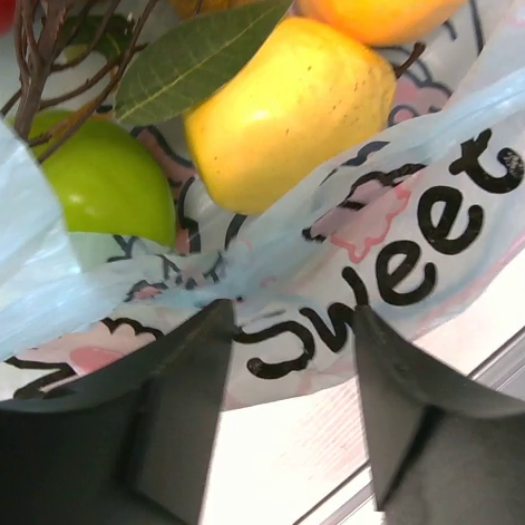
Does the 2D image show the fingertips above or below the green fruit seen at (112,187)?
below
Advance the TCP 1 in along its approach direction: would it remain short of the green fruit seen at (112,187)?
yes
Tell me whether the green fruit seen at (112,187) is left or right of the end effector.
left
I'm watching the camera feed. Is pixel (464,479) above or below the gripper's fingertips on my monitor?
below
